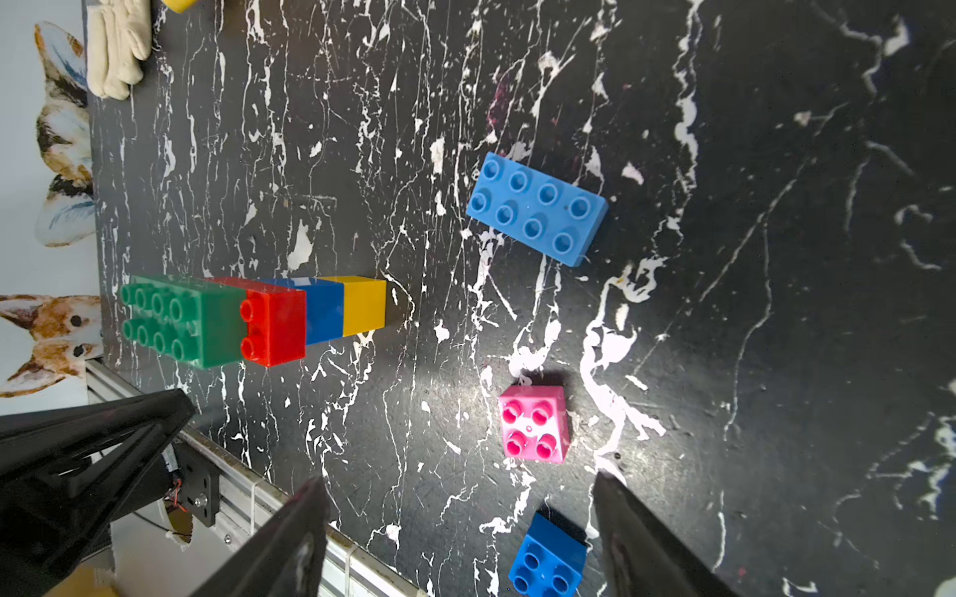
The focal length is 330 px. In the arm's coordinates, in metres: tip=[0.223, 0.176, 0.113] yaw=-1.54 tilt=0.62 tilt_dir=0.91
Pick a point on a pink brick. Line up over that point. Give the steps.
Pink brick: pixel (534, 424)
Going straight down, the gripper lands at: (546, 398)
Error right in the image ≈ -0.005 m
Error up in the image ≈ -0.014 m
Image right, in the arm's axes = (cos(yaw), sin(yaw)) = (cos(-1.54), sin(-1.54)) = (0.031, -1.000)
Image up, in the arm's axes = (-sin(yaw), cos(yaw)) = (1.000, 0.031)
Move = error right × image right + error up × image up = -0.005 × (0.031, -1.000) + (-0.014) × (1.000, 0.031) = (-0.014, 0.005) m
Target = tip + move = (0.223, 0.176) + (-0.014, 0.005) = (0.209, 0.181) m
Length of the move = √((-0.014)² + 0.005²) = 0.015 m
Lined up to begin with (within 0.02 m)? 0.015 < 0.02, so yes
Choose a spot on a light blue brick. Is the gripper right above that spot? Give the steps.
Light blue brick: pixel (538, 210)
Going straight down, the gripper lands at: (546, 398)
Error right in the image ≈ -0.005 m
Error up in the image ≈ 0.087 m
Image right, in the arm's axes = (cos(yaw), sin(yaw)) = (cos(-1.54), sin(-1.54)) = (0.031, -1.000)
Image up, in the arm's axes = (-sin(yaw), cos(yaw)) = (1.000, 0.031)
Move = error right × image right + error up × image up = -0.005 × (0.031, -1.000) + 0.087 × (1.000, 0.031) = (0.087, 0.008) m
Target = tip + move = (0.223, 0.176) + (0.087, 0.008) = (0.310, 0.184) m
Length of the move = √(0.087² + 0.008²) = 0.087 m
Lined up (within 0.02 m)? 0.087 ≥ 0.02, so no
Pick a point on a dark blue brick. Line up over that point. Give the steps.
Dark blue brick: pixel (548, 558)
Going straight down, the gripper lands at: (546, 398)
Error right in the image ≈ 0.004 m
Error up in the image ≈ -0.081 m
Image right, in the arm's axes = (cos(yaw), sin(yaw)) = (cos(-1.54), sin(-1.54)) = (0.031, -1.000)
Image up, in the arm's axes = (-sin(yaw), cos(yaw)) = (1.000, 0.031)
Move = error right × image right + error up × image up = 0.004 × (0.031, -1.000) + (-0.081) × (1.000, 0.031) = (-0.081, -0.007) m
Target = tip + move = (0.223, 0.176) + (-0.081, -0.007) = (0.142, 0.169) m
Length of the move = √((-0.081)² + (-0.007)²) = 0.081 m
Lined up to begin with (within 0.02 m)? 0.081 ≥ 0.02, so no
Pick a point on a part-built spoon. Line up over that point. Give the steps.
Part-built spoon: pixel (252, 319)
Going straight down, the gripper lands at: (546, 398)
Error right in the image ≈ -0.111 m
Error up in the image ≈ 0.038 m
Image right, in the arm's axes = (cos(yaw), sin(yaw)) = (cos(-1.54), sin(-1.54)) = (0.031, -1.000)
Image up, in the arm's axes = (-sin(yaw), cos(yaw)) = (1.000, 0.031)
Move = error right × image right + error up × image up = -0.111 × (0.031, -1.000) + 0.038 × (1.000, 0.031) = (0.035, 0.112) m
Target = tip + move = (0.223, 0.176) + (0.035, 0.112) = (0.258, 0.288) m
Length of the move = √(0.035² + 0.112²) = 0.117 m
Lined up to begin with (within 0.02 m)? 0.117 ≥ 0.02, so no
